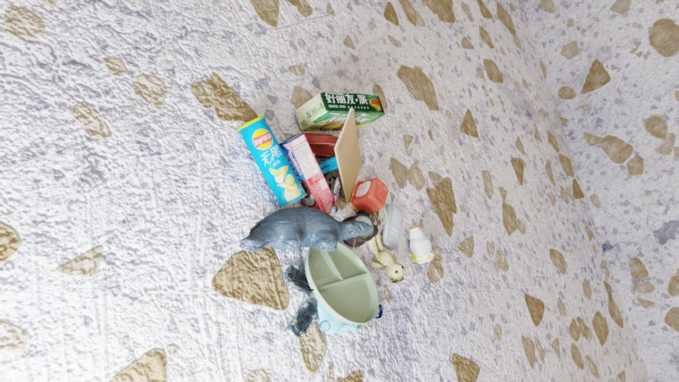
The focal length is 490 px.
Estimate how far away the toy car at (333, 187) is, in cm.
127.6
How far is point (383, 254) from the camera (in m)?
1.280
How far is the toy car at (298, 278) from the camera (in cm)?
111.3
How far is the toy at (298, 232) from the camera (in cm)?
109.6
